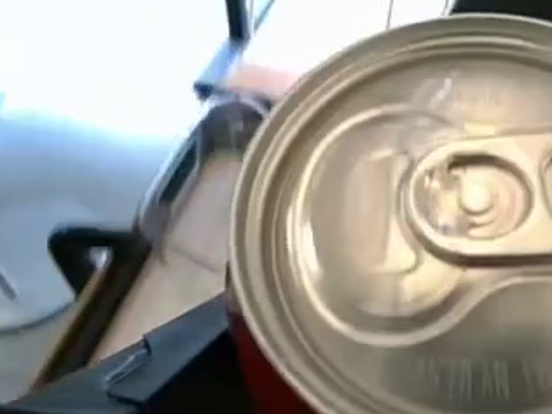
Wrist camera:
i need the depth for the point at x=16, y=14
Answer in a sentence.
Measured from the camera, the point at x=16, y=14 is 256.1cm away.
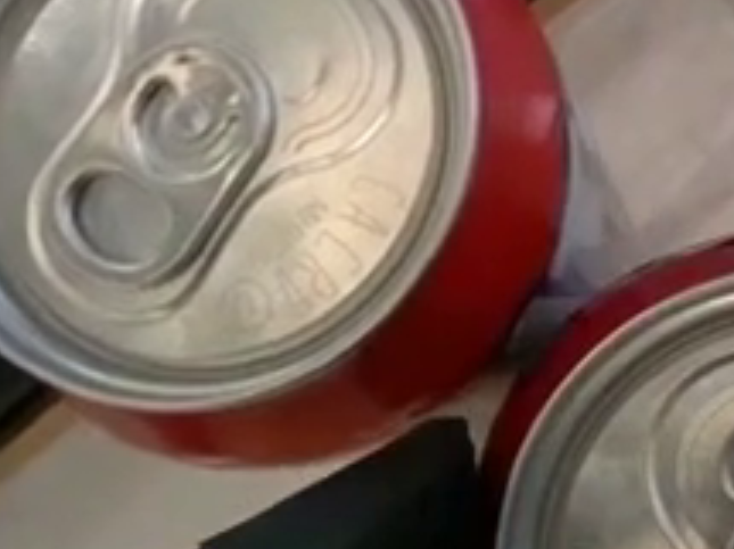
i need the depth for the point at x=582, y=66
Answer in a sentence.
Measured from the camera, the point at x=582, y=66 is 21.8cm away.
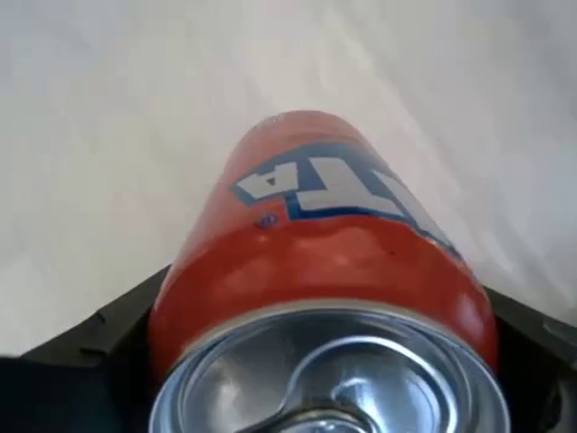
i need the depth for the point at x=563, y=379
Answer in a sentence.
Measured from the camera, the point at x=563, y=379 is 6.0cm away.
